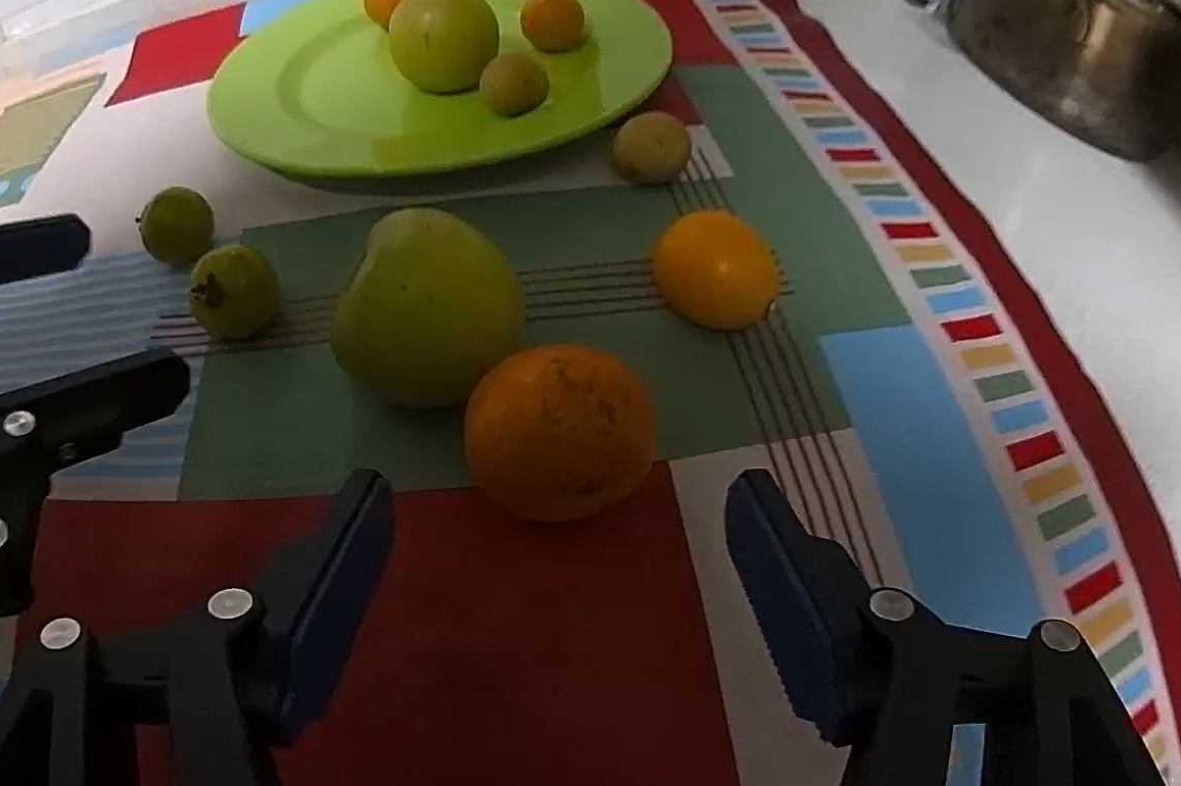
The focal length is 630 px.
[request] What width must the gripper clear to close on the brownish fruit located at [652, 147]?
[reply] 3.0 centimetres
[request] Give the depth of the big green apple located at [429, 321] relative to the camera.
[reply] 13.8 centimetres
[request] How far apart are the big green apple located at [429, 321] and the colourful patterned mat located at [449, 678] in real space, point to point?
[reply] 8.0 centimetres
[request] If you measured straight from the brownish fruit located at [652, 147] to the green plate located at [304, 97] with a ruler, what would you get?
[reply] 16.6 centimetres
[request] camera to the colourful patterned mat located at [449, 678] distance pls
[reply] 11.9 centimetres
